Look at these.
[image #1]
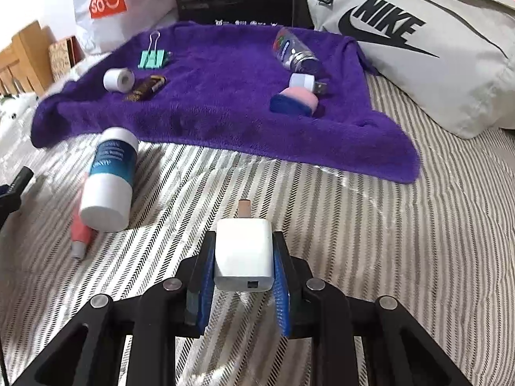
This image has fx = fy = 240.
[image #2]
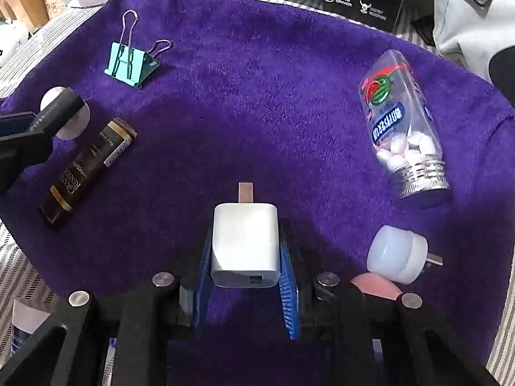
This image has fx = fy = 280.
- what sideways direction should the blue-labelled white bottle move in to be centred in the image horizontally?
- Left.
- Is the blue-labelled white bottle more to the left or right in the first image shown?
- Left.
